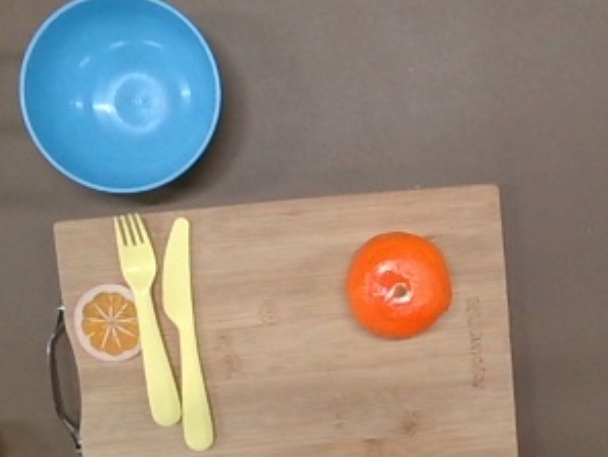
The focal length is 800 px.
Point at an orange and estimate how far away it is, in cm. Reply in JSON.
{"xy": [396, 285], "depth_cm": 53.7}
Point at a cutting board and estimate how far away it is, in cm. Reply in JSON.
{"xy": [336, 417], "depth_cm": 60.1}
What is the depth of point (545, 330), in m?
0.62
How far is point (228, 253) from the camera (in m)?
0.59
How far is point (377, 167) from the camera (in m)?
0.60
